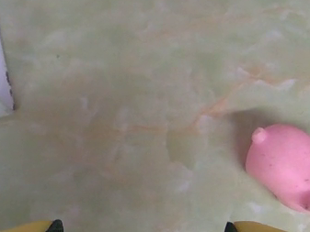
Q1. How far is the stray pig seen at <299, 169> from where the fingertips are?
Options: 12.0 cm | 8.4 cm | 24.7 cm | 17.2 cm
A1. 8.4 cm

